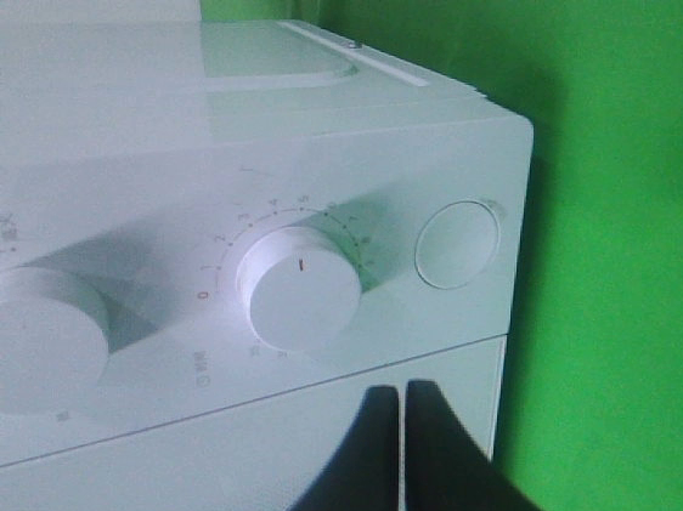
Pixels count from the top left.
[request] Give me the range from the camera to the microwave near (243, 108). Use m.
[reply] 0.207m
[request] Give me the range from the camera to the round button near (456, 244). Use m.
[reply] 0.214m
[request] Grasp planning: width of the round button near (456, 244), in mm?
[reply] 34mm
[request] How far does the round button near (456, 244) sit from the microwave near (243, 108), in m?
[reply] 0.086m
